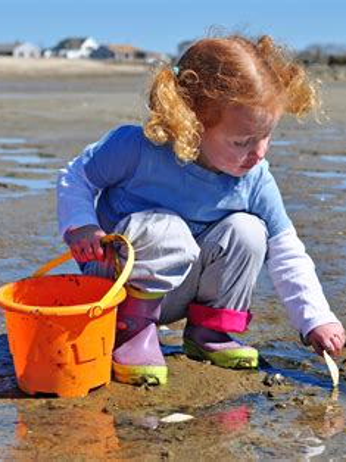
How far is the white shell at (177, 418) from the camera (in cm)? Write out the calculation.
Edge pixels: (160, 419), (194, 417)
True span ≈ 9.4 cm
Span in the image = √((194 - 160)² + (419 - 417)²) = 34 px
Focal length ≈ 1040 px
Depth = focal length · true span / span in the image = 1040 · 9.4 / 34 = 287.5 cm
